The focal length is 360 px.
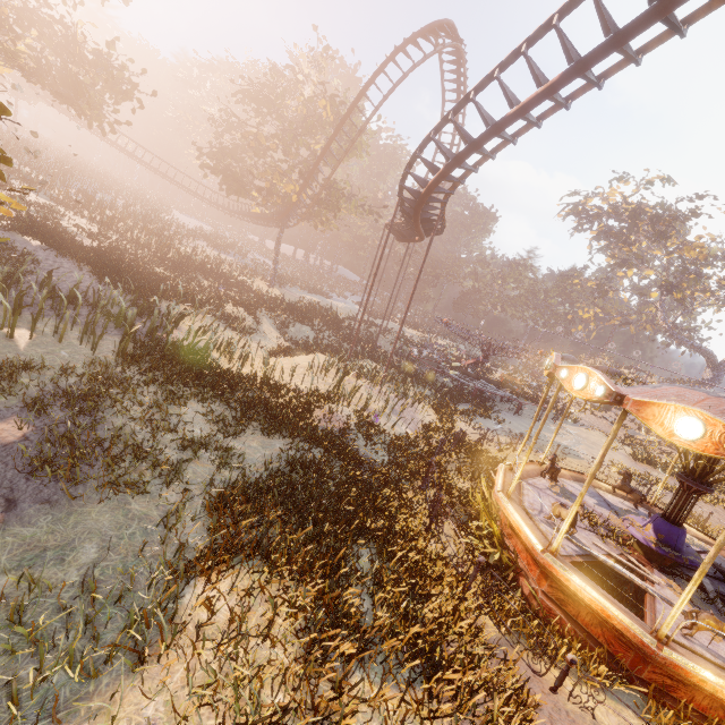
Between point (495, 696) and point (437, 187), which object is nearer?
point (495, 696)

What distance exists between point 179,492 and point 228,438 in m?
3.09

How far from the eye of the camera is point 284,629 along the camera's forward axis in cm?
452

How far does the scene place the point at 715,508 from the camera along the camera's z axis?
1819cm

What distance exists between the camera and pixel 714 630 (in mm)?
6312

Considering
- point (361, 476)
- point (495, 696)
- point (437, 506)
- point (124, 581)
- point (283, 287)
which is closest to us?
point (124, 581)

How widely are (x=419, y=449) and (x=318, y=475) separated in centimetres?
613

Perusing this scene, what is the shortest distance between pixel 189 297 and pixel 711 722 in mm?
22142

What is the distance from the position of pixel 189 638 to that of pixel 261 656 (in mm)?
862

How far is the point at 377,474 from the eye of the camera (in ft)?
37.4

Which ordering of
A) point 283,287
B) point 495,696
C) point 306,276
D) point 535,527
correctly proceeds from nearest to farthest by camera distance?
point 495,696 → point 535,527 → point 283,287 → point 306,276

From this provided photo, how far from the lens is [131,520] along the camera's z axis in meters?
5.24

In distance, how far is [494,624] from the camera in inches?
271

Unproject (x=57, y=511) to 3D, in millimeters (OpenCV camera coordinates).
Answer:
(-4175, 2037, 4957)

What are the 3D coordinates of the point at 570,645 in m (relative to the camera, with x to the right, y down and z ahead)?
(4.10, 5.58, 7.15)

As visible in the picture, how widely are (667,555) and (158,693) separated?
10220mm

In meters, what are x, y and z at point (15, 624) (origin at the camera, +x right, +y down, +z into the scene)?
(-3.37, 2.55, 3.52)

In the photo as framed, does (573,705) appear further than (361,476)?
No

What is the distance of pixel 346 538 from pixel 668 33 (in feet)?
45.6

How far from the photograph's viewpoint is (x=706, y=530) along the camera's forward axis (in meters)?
14.5

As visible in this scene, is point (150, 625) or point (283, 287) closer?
point (150, 625)

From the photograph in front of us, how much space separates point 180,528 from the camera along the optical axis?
5453 millimetres

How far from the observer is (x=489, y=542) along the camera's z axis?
945cm
